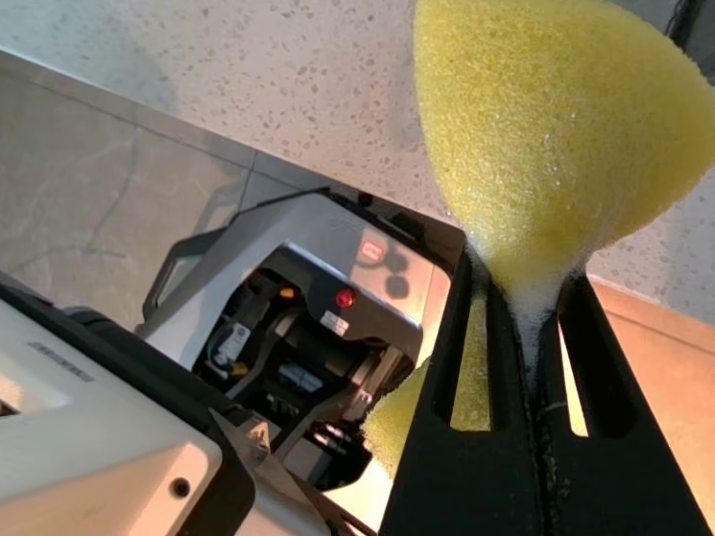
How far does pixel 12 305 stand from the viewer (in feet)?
1.41

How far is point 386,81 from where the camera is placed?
306 mm

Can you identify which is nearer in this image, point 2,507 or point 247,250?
point 2,507

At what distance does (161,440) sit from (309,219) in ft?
2.29

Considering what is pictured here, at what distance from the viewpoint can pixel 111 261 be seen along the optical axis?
1456 mm

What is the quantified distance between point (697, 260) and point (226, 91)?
0.821ft

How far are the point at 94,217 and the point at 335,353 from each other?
2.311 ft

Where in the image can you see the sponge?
(549, 128)

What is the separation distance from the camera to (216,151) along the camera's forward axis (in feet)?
4.49

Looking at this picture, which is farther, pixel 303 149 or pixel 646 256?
pixel 303 149

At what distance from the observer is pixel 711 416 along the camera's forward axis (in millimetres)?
1107

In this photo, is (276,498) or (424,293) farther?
(424,293)

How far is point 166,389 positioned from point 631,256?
30.9cm

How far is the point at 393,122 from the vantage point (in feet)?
1.01

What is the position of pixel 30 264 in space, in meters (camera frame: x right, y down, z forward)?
(-0.728, -0.008, 1.518)

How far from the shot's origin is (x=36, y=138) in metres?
1.48

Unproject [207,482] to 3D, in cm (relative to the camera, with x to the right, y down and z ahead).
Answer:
(-8.7, 12.7, 38.1)

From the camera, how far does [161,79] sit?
13.51 inches
